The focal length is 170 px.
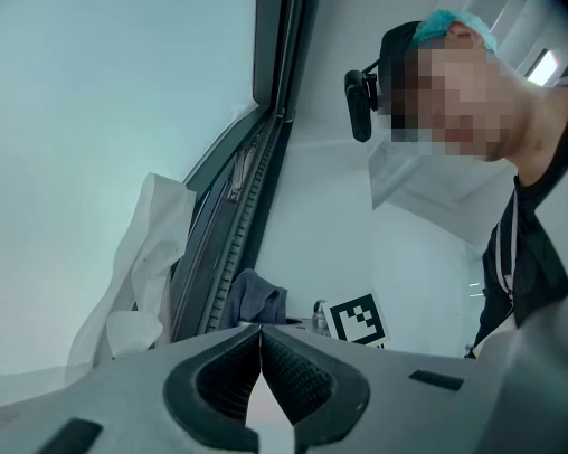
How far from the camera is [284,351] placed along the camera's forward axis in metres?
0.075

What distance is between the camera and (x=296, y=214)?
37.9 centimetres

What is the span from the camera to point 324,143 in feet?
1.633

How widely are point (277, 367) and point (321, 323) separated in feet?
0.389

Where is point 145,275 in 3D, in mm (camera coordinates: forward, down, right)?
(182, 66, -192)

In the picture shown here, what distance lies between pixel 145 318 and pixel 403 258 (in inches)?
81.53

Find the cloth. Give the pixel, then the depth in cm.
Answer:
(256, 295), 23.8 cm

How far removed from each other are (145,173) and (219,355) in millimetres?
254

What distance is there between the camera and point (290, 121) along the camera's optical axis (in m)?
0.462

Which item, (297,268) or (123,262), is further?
(297,268)

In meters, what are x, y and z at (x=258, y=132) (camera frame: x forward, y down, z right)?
(0.407, -0.245, -0.059)

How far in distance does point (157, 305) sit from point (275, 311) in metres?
0.183

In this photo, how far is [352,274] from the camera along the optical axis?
1.124ft

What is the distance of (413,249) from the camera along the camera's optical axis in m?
1.705

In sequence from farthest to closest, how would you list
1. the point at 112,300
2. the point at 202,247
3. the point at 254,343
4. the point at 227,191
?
the point at 227,191
the point at 202,247
the point at 112,300
the point at 254,343

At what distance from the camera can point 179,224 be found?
0.739ft

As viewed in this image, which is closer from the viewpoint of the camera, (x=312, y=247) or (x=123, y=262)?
(x=123, y=262)

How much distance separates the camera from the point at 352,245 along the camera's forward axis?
37.1 centimetres
